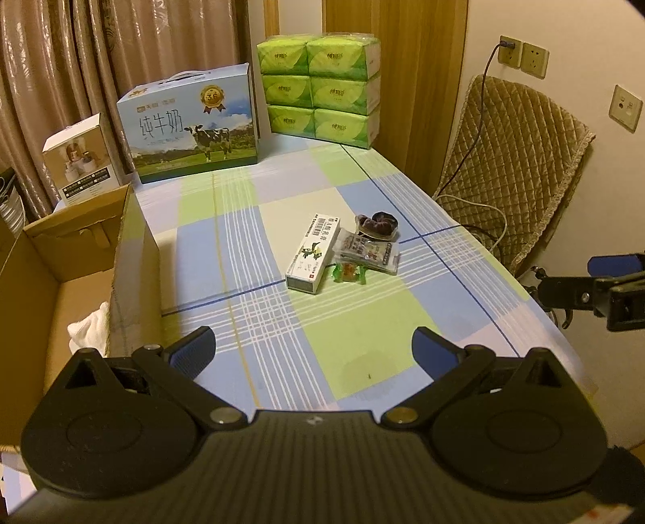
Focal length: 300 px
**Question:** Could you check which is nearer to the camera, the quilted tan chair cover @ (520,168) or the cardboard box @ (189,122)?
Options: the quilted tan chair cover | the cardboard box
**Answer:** the cardboard box

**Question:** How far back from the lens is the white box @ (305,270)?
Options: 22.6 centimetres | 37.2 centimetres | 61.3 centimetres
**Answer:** 37.2 centimetres

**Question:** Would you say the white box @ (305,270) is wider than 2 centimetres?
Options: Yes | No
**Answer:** Yes

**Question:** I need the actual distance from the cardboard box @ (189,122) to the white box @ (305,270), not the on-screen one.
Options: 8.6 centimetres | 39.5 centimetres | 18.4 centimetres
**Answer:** 39.5 centimetres

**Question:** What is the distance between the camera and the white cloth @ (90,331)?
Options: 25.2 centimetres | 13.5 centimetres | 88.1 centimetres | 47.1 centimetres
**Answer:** 25.2 centimetres

